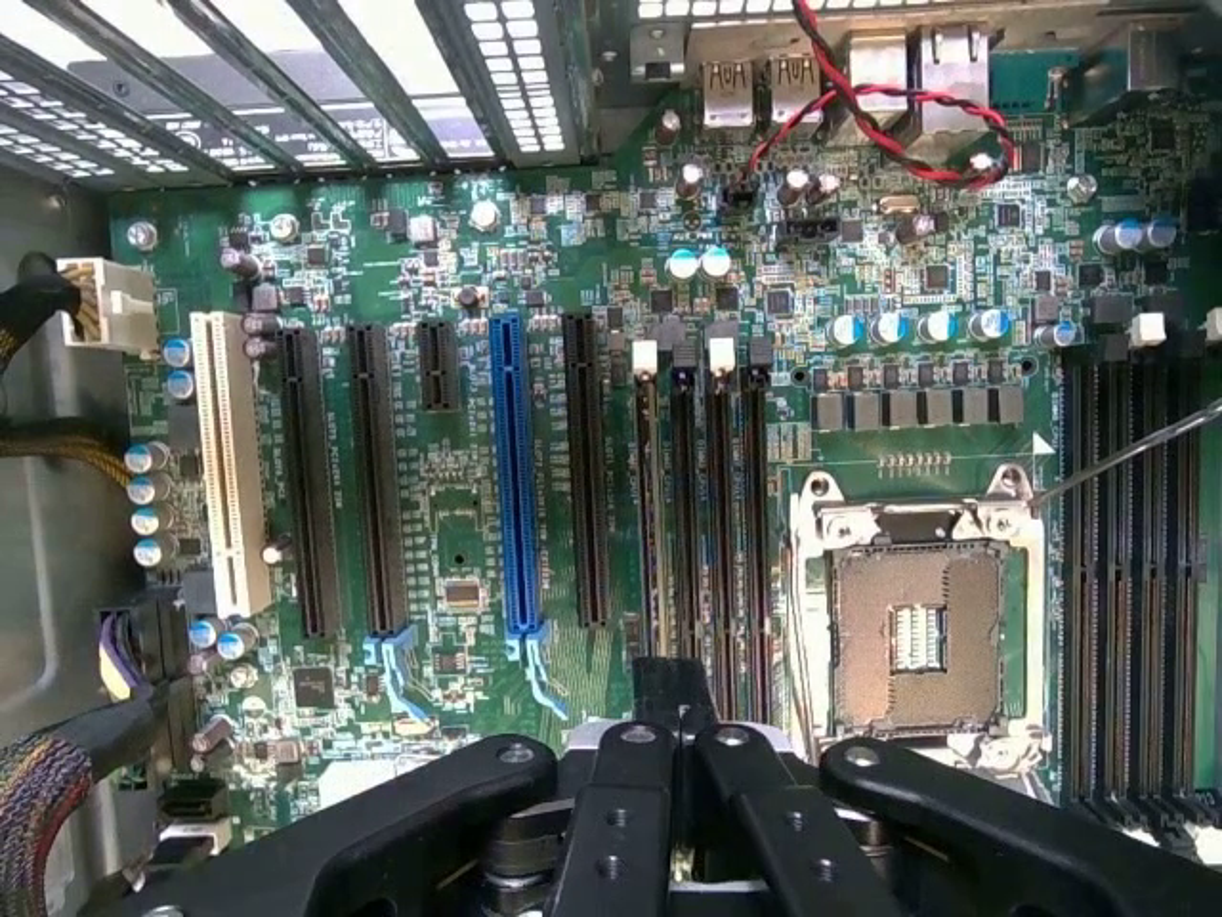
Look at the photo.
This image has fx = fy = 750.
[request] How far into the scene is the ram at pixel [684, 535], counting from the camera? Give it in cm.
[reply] It's about 22.1 centimetres away.
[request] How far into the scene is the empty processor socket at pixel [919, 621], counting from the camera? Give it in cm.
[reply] It's about 22.3 centimetres away.
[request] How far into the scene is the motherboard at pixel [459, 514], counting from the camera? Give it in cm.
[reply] It's about 22.4 centimetres away.
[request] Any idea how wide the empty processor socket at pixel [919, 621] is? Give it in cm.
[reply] I'd put it at 4.9 centimetres.
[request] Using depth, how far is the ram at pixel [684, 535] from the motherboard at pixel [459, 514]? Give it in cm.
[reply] I get 6.7 centimetres.
